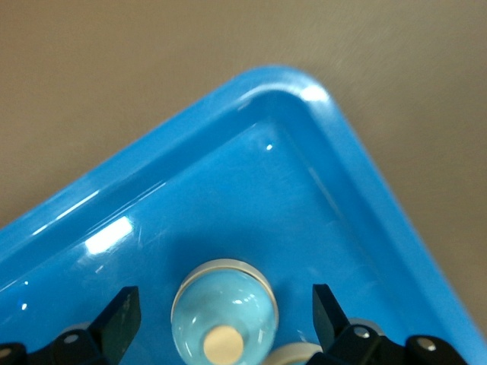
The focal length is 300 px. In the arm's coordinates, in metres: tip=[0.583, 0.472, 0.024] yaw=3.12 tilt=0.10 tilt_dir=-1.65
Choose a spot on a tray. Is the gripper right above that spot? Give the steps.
Tray: pixel (259, 176)
Spot straight below the gripper: (225, 290)
Offset right in the image ~ 0.021 m
Offset up in the image ~ 0.063 m
Image right, in the arm's axes = (cos(yaw), sin(yaw)) = (cos(3.12), sin(3.12)) = (-1.000, 0.022)
Image up, in the arm's axes = (-sin(yaw), cos(yaw)) = (-0.022, -1.000)
Move = offset right * image right + offset up * image up = 0.021 * (-1.000, 0.022) + 0.063 * (-0.022, -1.000) = (-0.022, -0.063) m
Goal = tip + move = (0.583, 0.472) + (-0.022, -0.063) = (0.561, 0.409) m
Distance to move = sqrt((-0.022)**2 + (-0.063)**2) = 0.067 m
Lined up (within 0.02 m)? 0.067 >= 0.02, so no
